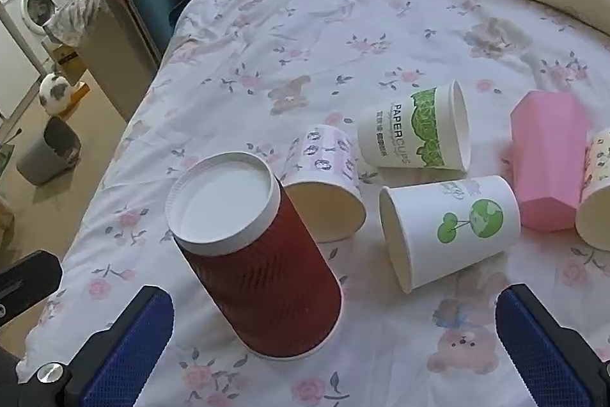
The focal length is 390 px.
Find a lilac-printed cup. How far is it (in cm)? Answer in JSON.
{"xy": [323, 183], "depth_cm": 26.3}
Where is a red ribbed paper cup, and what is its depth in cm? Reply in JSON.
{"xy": [258, 255], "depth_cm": 17.8}
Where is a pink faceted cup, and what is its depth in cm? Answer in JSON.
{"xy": [548, 161], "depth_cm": 24.8}
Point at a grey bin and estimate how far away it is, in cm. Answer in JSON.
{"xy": [50, 150], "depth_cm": 121.5}
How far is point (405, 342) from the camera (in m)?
0.237
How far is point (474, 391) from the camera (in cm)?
20.0
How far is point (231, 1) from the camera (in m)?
0.627
